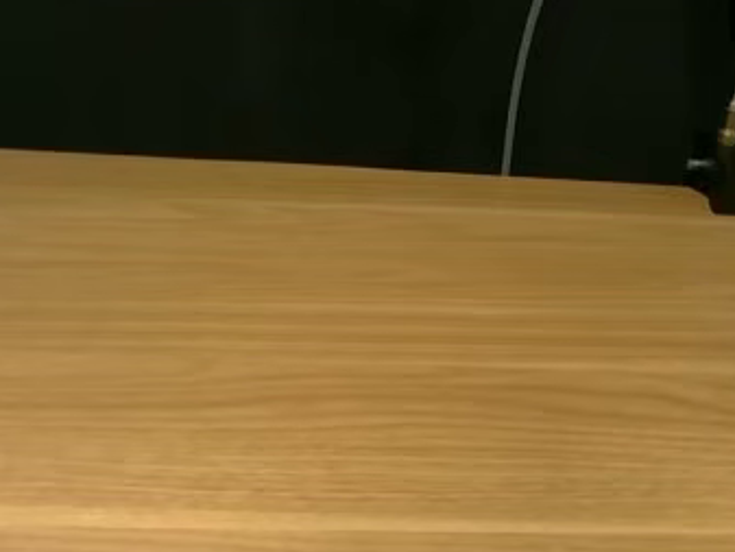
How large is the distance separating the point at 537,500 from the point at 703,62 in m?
0.496

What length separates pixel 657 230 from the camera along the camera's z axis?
546 mm

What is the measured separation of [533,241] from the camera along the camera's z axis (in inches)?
20.58

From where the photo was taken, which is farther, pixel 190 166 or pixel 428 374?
pixel 190 166

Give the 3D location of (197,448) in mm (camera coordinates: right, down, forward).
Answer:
(-67, 68, 338)

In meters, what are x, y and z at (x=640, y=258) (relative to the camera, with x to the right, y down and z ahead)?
(0.165, -0.010, 0.509)

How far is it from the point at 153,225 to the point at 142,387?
0.534 feet

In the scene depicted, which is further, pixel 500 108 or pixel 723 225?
pixel 500 108

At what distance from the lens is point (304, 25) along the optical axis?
0.687 meters

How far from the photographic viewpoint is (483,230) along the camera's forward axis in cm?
53.2

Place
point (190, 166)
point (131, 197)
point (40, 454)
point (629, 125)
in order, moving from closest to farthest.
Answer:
1. point (40, 454)
2. point (131, 197)
3. point (190, 166)
4. point (629, 125)

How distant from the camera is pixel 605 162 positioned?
2.391 feet

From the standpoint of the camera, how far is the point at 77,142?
0.732 metres

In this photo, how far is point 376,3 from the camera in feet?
2.224

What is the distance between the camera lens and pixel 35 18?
0.684 m

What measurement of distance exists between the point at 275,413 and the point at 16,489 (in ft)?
0.338

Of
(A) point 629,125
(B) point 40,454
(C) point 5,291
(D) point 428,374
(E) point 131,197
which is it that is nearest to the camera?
(B) point 40,454

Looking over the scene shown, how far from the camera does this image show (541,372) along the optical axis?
1.305 feet

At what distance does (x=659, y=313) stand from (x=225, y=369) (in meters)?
0.232

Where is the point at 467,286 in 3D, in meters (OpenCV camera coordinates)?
(0.055, 0.006, 0.467)

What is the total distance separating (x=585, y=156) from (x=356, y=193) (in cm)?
25.0

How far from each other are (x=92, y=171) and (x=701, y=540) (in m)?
0.445
